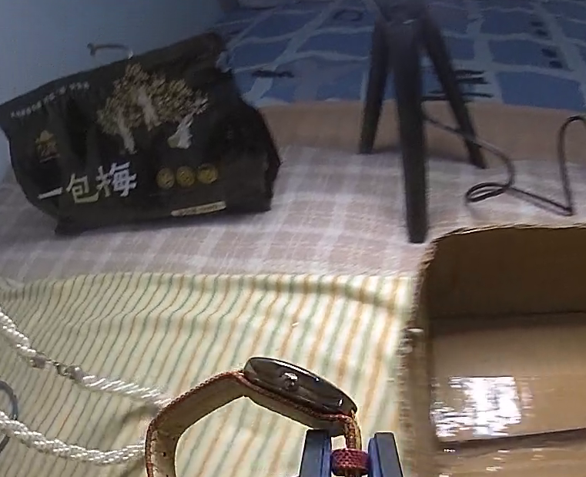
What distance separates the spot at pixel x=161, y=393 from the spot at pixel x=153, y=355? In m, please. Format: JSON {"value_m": 0.031}
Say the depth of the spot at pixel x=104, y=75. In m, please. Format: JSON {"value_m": 0.333}
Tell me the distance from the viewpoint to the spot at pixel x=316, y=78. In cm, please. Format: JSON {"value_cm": 60.2}
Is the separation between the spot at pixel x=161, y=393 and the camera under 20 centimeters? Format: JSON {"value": false}
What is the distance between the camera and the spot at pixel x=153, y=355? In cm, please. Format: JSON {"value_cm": 29.3}
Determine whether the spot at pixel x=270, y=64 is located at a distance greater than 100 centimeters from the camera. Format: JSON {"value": false}
